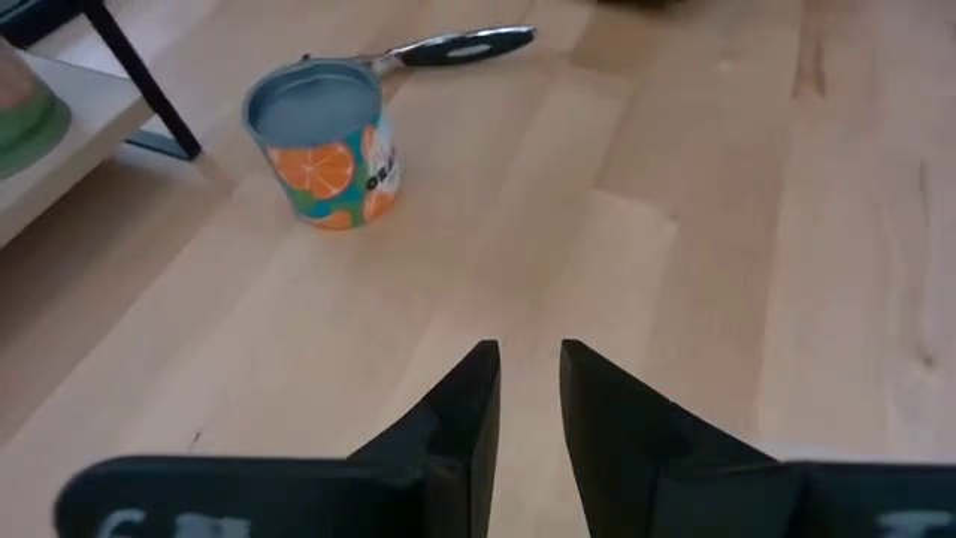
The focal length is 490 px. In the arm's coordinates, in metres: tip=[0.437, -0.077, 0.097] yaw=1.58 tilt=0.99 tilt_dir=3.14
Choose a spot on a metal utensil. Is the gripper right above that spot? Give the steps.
Metal utensil: at (453, 50)
Where the gripper would land: (506, 472)
Offset right in the picture: about -0.029 m
Offset up in the picture: about 0.256 m
Picture right, in the arm's axes = (cos(yaw), sin(yaw)) = (cos(1.58), sin(1.58)) = (-0.009, 1.000)
Picture up, in the arm's axes = (-sin(yaw), cos(yaw)) = (-1.000, -0.009)
Move = offset right * picture right + offset up * picture up = -0.029 * (-0.009, 1.000) + 0.256 * (-1.000, -0.009) = (-0.256, -0.031) m
Goal = tip + move = (0.437, -0.077) + (-0.256, -0.031) = (0.181, -0.108) m
Distance to move = sqrt((-0.256)^2 + (-0.031)^2) = 0.258 m
Lined up (within 0.02 m)? 0.258 >= 0.02, so no
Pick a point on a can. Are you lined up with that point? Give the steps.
Can: at (314, 114)
Where the gripper would land: (506, 472)
Offset right in the picture: about -0.091 m
Offset up in the picture: about 0.150 m
Picture right, in the arm's axes = (cos(yaw), sin(yaw)) = (cos(1.58), sin(1.58)) = (-0.009, 1.000)
Picture up, in the arm's axes = (-sin(yaw), cos(yaw)) = (-1.000, -0.009)
Move = offset right * picture right + offset up * picture up = -0.091 * (-0.009, 1.000) + 0.150 * (-1.000, -0.009) = (-0.149, -0.092) m
Goal = tip + move = (0.437, -0.077) + (-0.149, -0.092) = (0.288, -0.169) m
Distance to move = sqrt((-0.149)^2 + (-0.092)^2) = 0.175 m
Lined up (within 0.02 m)? 0.175 >= 0.02, so no
